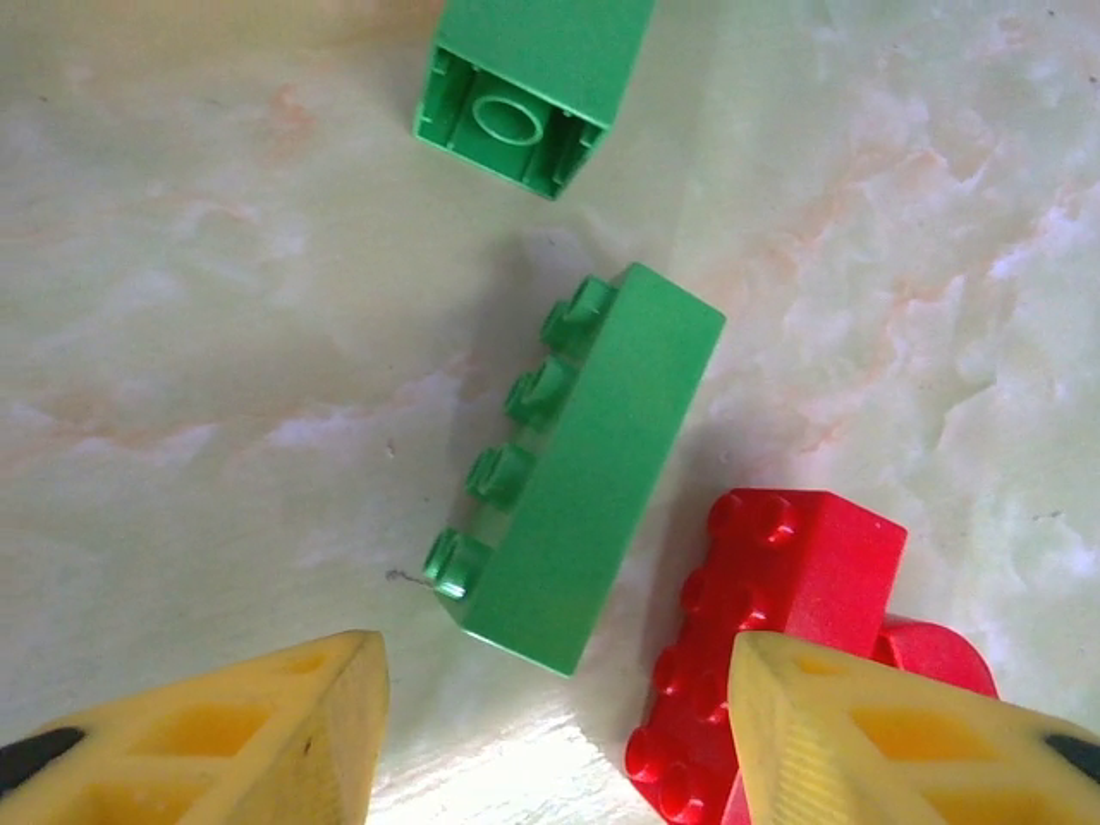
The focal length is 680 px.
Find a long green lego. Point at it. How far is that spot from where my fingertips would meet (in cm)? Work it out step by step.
Where the fingertips would meet: pixel (557, 623), depth ≈ 9.5 cm
Long green lego: pixel (525, 576), depth ≈ 10.2 cm
Ahead = object depth - fingertip depth = 10.2 - 9.5 = 0.7 cm
Right of the fingertips ≈ -0.5 cm
Down from the fingertips ≈ -0.5 cm
Distance = sqrt(ahead^2 + right^2 + down^2) = sqrt(0.7^2 + (-0.5)^2 + (-0.5)^2) = 1.0 cm
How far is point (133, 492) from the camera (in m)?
0.113
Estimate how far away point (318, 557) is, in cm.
12.1
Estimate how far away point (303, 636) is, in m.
0.119
